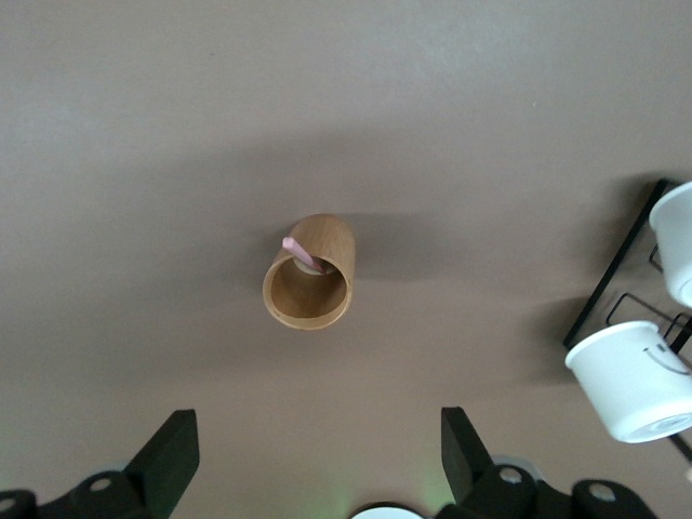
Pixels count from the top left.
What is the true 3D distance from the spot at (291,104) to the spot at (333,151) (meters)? Roughly 0.066 m
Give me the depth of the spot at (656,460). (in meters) Roughly 0.596 m
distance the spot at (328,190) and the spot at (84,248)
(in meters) Roughly 0.317 m
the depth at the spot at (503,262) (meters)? Roughly 0.495 m
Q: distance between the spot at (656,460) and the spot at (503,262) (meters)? Roughly 0.398 m
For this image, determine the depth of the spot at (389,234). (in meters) Roughly 0.490 m
